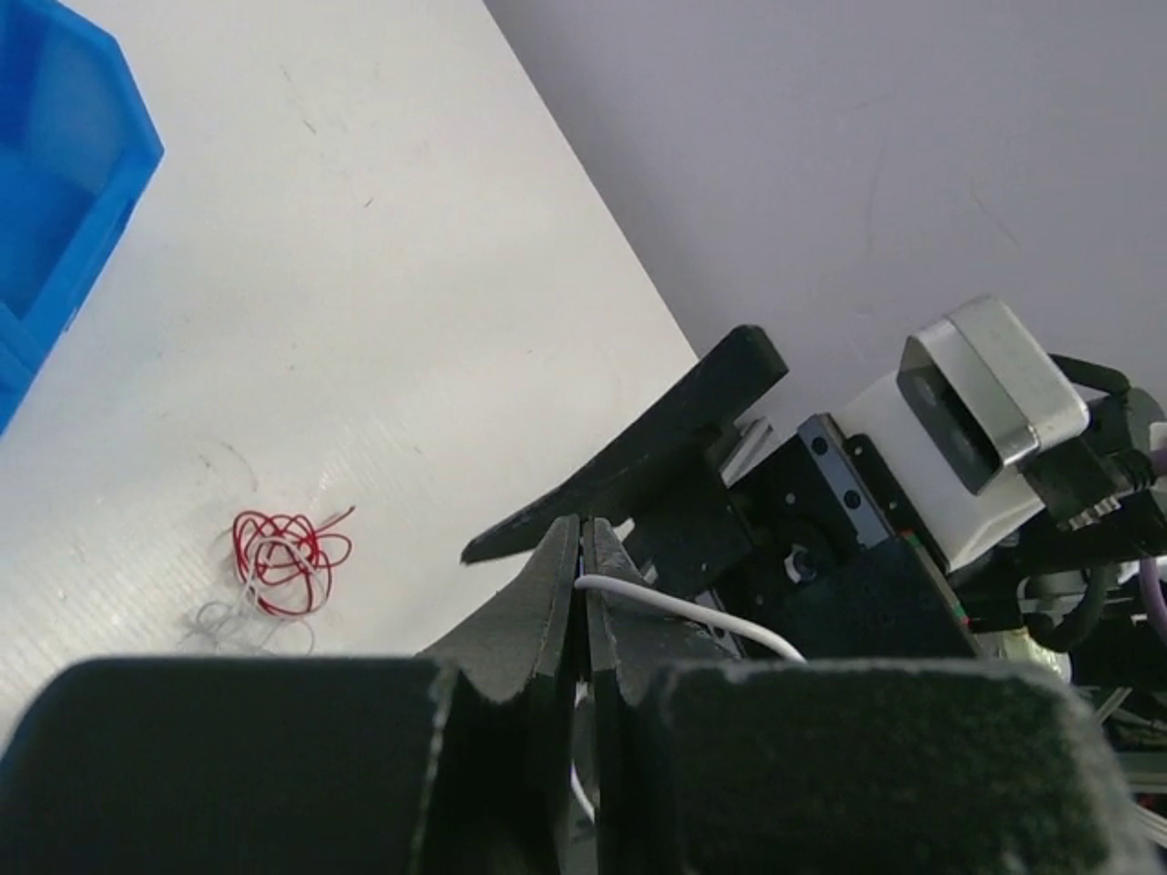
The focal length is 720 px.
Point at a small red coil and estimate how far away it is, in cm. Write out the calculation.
Location: (285, 556)
Edge pixels: (236, 565), (344, 561)
Size in pixels = √((344 − 236)² + (565 − 561)²) = 108 px
True size ≈ 6.3 cm
Depth = focal length × true size ÷ size in pixels = 720 × 6.3 ÷ 108 = 42.0 cm
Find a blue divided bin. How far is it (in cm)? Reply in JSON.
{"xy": [79, 137], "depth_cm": 37.6}
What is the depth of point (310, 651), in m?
0.42
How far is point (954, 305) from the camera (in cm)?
68.6
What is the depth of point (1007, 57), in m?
0.57
